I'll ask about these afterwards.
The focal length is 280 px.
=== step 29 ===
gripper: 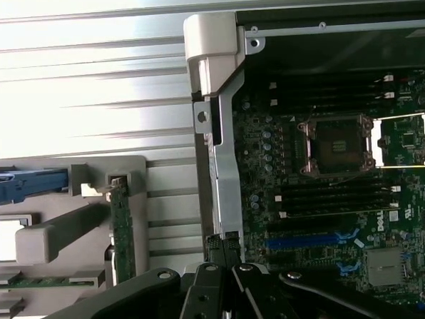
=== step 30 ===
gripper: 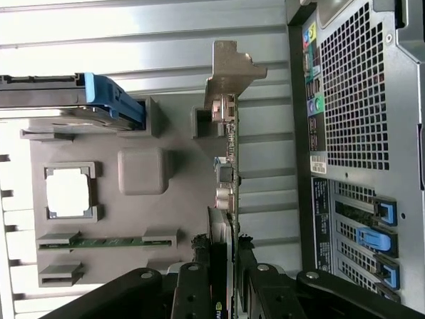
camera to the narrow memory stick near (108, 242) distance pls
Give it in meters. 0.288 m
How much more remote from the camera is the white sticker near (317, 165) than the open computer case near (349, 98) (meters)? 0.068 m
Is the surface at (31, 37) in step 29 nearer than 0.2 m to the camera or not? No
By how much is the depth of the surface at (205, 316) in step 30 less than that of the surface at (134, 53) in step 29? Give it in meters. 0.290 m
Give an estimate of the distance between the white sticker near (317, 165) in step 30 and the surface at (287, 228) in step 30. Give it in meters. 0.083 m
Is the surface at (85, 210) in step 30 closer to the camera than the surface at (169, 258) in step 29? Yes
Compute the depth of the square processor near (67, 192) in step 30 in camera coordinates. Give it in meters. 0.288 m
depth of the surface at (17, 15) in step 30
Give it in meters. 0.305 m
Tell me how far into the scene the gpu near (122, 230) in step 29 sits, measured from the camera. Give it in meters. 0.309 m
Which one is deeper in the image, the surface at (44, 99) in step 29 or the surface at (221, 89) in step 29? The surface at (44, 99) in step 29
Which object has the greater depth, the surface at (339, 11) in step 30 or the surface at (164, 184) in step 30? The surface at (339, 11) in step 30
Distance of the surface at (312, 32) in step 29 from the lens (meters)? 0.206 m
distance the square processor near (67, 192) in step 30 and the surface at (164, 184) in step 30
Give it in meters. 0.170 m
